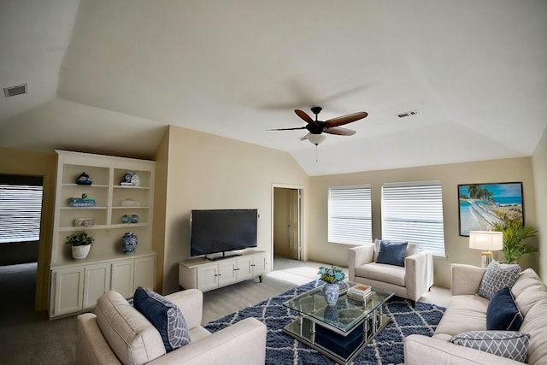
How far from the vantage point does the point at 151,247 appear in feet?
14.0

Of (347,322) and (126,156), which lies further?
(126,156)

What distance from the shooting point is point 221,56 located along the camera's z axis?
85.0 inches

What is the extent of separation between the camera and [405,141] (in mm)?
4293

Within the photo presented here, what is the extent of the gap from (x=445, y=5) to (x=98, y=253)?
5.06 m

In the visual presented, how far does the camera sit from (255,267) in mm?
4594

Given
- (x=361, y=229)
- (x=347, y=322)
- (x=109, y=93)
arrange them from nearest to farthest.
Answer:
(x=347, y=322) → (x=109, y=93) → (x=361, y=229)

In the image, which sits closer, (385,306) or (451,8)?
(451,8)

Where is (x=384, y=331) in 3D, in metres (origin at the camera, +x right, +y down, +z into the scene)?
(1.30, 1.75, 2.87)

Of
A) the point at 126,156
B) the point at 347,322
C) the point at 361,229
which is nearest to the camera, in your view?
the point at 347,322

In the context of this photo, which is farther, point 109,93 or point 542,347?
point 109,93

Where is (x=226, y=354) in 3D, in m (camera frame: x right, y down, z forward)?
(-0.29, 1.08, 1.54)

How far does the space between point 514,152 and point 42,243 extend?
7280 mm

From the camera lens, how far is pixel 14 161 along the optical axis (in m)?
3.50

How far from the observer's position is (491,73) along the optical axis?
1.91 meters

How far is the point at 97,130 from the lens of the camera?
3691mm

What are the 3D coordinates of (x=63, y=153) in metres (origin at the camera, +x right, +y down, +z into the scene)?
(-3.04, -0.42, 3.53)

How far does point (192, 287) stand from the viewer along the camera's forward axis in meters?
3.68

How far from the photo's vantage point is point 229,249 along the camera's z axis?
437cm

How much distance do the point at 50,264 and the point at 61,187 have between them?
107 centimetres

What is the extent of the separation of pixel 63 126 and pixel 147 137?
3.53 ft

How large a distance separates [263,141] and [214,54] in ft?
9.51

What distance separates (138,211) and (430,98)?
480 centimetres
